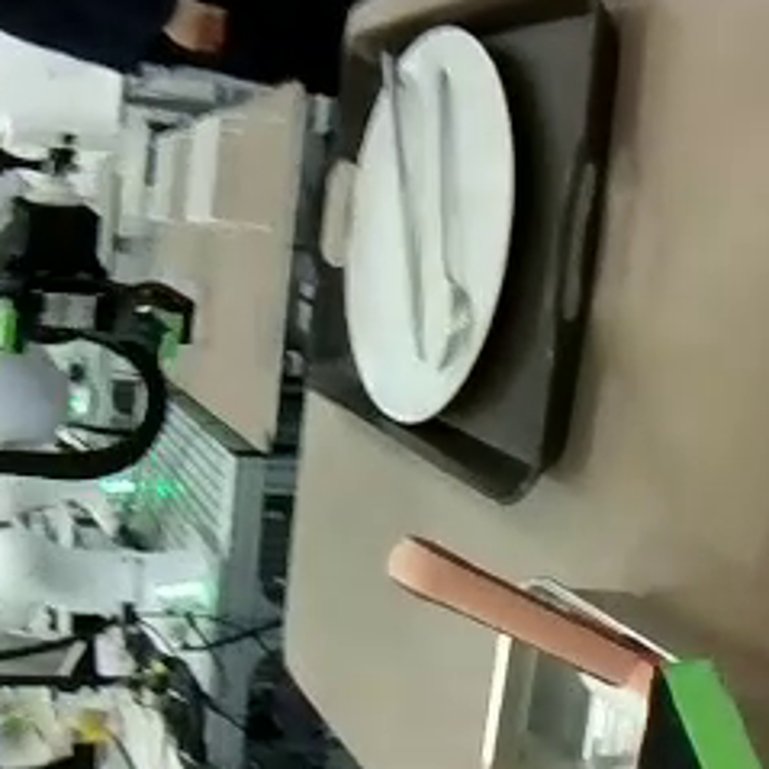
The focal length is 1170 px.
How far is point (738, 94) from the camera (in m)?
0.480
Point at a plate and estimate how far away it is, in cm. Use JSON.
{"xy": [413, 387], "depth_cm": 75.1}
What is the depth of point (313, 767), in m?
2.018
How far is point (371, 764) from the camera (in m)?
0.827
